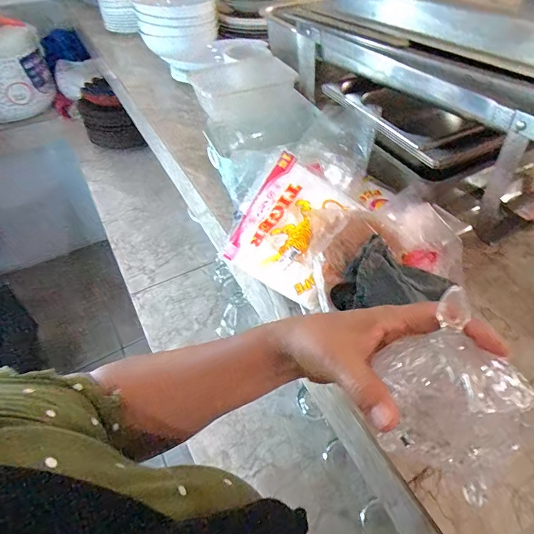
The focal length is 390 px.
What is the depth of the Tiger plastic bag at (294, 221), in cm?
47.2
